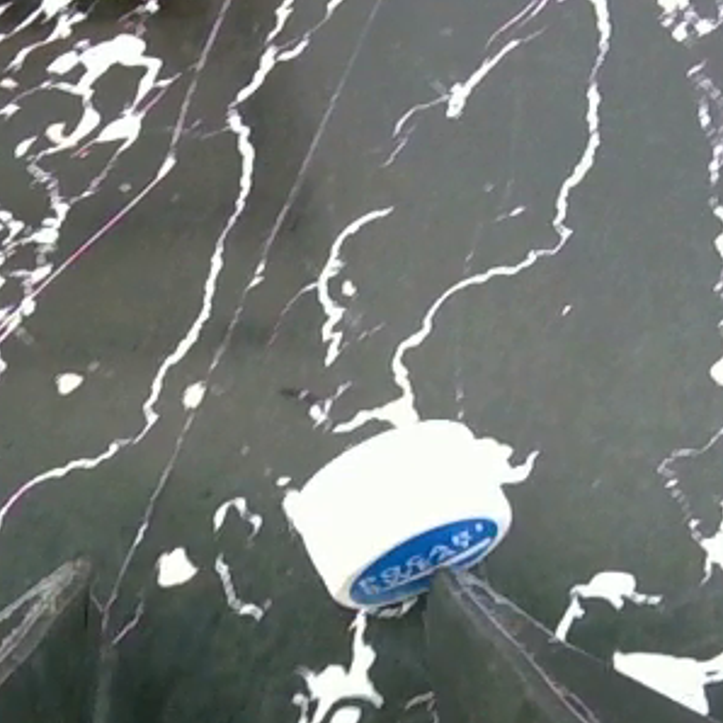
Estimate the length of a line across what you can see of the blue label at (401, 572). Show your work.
Actual span ≈ 2.6 cm
Edge pixels: (353, 601), (491, 520)
Span in pixels = √((491 − 353)² + (601 − 520)²) = 160 px
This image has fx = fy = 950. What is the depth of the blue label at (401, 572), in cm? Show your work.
Depth = focal length × actual span / span in pixels = 950 × 2.6 / 160 = 15.4 cm
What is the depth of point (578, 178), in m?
0.193
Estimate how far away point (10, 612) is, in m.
0.126
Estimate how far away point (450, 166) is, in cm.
20.2
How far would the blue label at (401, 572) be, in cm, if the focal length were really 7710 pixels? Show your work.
Depth = focal length × actual span / span in pixels = 7710 × 2.6 / 160 = 125.3 cm
